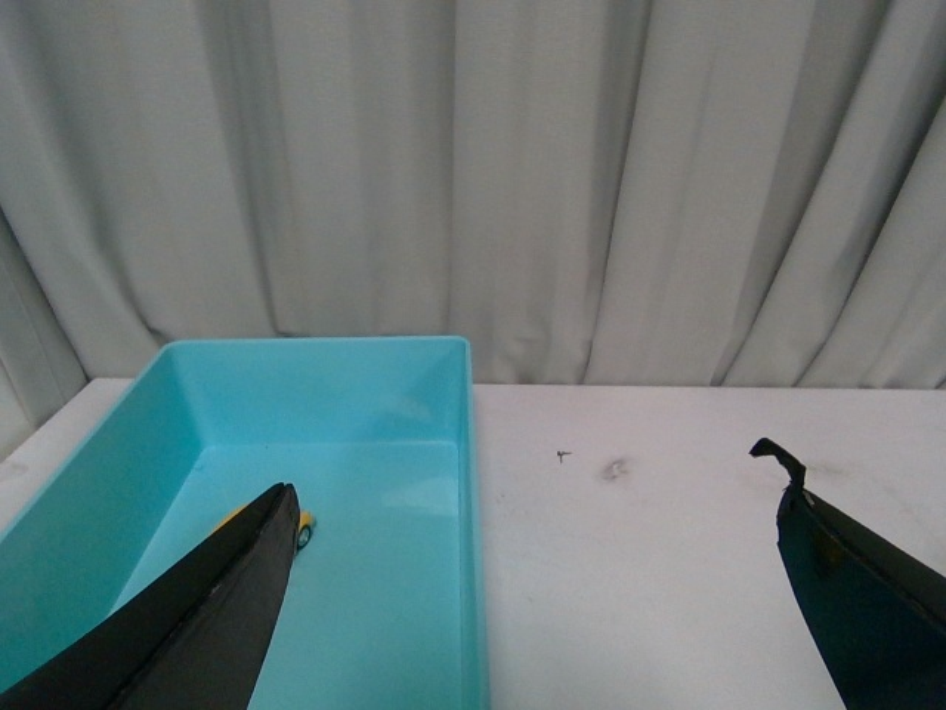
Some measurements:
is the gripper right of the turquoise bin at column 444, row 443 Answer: Yes.
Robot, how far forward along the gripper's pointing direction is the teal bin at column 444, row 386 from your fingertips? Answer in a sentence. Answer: The remaining forward travel before the fingers are even with the teal bin at column 444, row 386 is 33.2 centimeters.
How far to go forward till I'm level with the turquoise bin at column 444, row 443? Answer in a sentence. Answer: Only counting the approach direction, the turquoise bin at column 444, row 443 is forward of the fingertip plane by 33.1 centimeters.
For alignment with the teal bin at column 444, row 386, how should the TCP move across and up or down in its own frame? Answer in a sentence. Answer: To center the teal bin at column 444, row 386 on the tool axis, the gripper moves 3.1 centimeters to the left and 18.9 centimeters down.
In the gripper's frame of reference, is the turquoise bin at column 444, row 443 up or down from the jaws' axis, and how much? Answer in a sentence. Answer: The up/down offset of the turquoise bin at column 444, row 443 from the tool axis, in the end effector's frame, is 24.6 centimeters down.
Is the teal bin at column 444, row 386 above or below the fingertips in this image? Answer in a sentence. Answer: The teal bin at column 444, row 386 appears above the fingertips in the image.
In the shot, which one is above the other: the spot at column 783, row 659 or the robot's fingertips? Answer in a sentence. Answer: In the shot, the robot's fingertips are above the spot at column 783, row 659.
